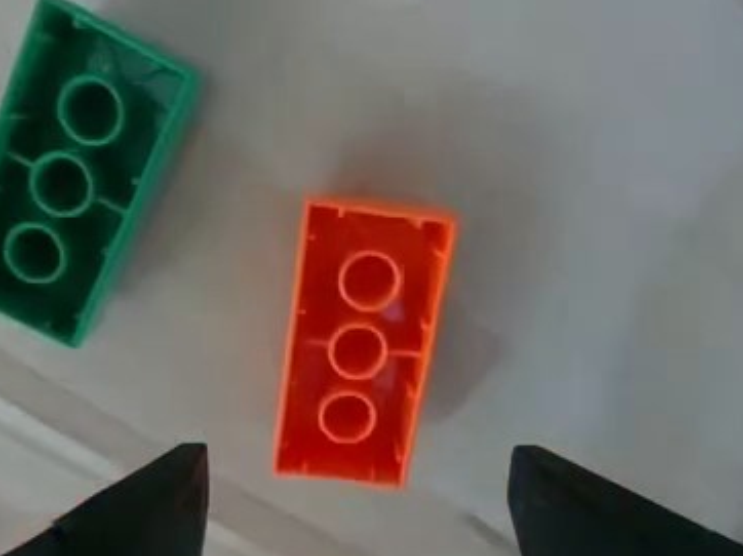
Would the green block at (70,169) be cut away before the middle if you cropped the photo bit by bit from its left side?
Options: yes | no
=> yes
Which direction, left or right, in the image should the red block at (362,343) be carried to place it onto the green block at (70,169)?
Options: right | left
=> left
